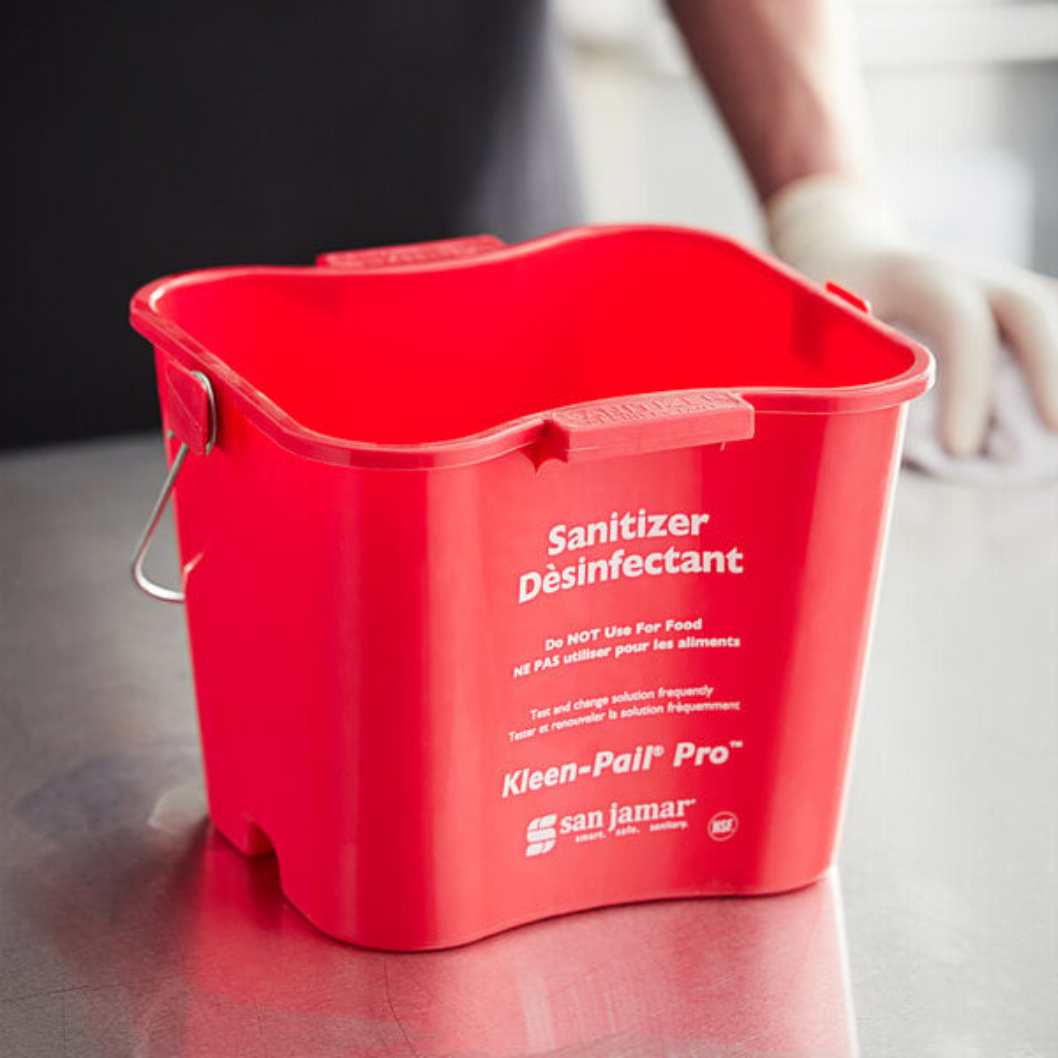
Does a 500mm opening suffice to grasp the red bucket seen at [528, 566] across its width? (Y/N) Y
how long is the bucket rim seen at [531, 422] It's about 213mm long.
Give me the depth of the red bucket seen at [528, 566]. Maybe 715mm.
